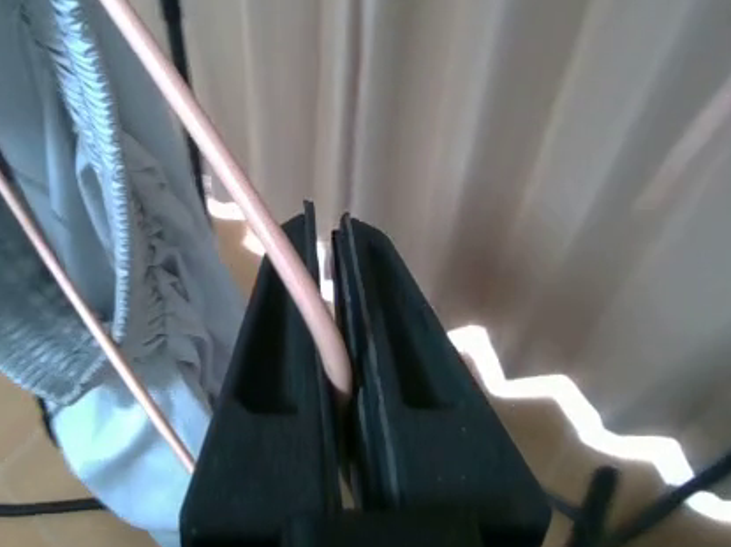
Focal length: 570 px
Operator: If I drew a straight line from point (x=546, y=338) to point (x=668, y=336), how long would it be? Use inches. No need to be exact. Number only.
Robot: 8
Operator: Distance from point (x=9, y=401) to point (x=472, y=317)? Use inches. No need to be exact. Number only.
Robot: 37
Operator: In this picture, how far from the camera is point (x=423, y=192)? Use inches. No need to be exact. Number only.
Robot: 39
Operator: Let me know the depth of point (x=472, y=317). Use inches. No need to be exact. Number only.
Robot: 46
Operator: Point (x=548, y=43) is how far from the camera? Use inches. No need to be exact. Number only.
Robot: 28
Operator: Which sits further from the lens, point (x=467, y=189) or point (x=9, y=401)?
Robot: point (x=9, y=401)
